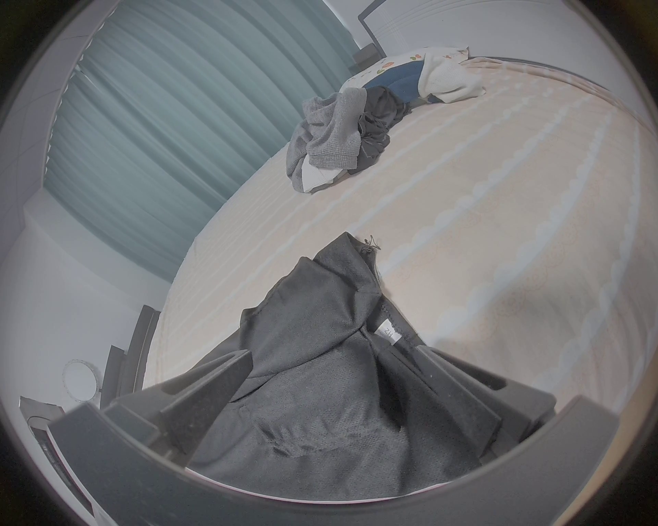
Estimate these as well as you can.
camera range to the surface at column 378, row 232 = 19.4 cm
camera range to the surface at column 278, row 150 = 127.4 cm
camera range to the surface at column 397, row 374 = 9.9 cm
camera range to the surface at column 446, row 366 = 6.3 cm
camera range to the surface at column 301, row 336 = 15.9 cm
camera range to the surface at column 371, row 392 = 9.7 cm
